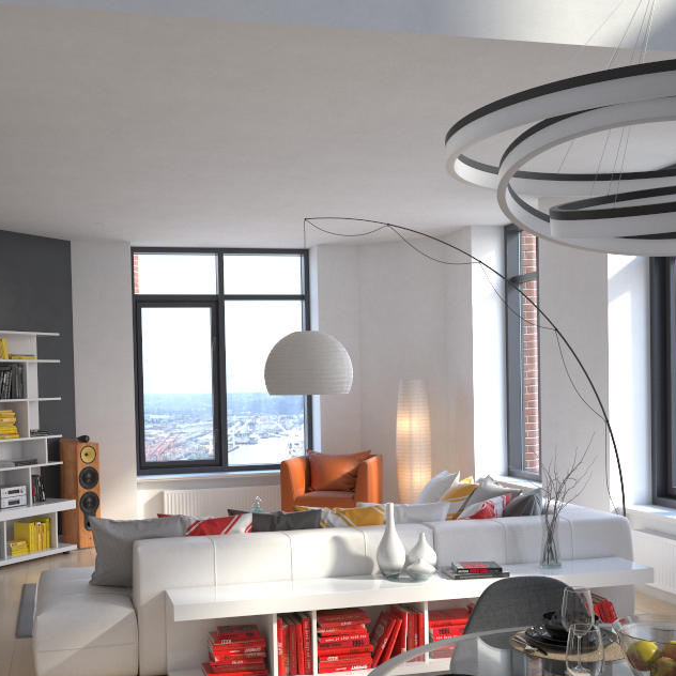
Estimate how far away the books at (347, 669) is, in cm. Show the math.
Edge pixels: (318, 667), (370, 667)
Real size ≈ 27.0 cm
Size in pixels = 370 - 318 = 52 px
Focal length ≈ 950 px
Depth = focal length × real size / size in pixels = 950 × 27.0 / 52 = 493.3 cm
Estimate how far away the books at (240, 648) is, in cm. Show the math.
Edge pixels: (208, 647), (265, 647)
Real size ≈ 29.4 cm
Size in pixels = 265 - 208 = 57 px
Depth = focal length × real size / size in pixels = 950 × 29.4 / 57 = 490.0 cm
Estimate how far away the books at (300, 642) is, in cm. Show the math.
Edge pixels: (295, 613), (299, 674)
Real size ≈ 31.4 cm
Size in pixels = √((299 - 295)² + (674 - 613)²) = 61 px
Depth = focal length × real size / size in pixels = 950 × 31.4 / 61 = 489.0 cm
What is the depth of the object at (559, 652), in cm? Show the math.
Edge pixels: (509, 643), (621, 654)
Real size ≈ 32.5 cm
Size in pixels = √((621 - 509)² + (654 - 643)²) = 113 px
Depth = focal length × real size / size in pixels = 950 × 32.5 / 113 = 273.2 cm
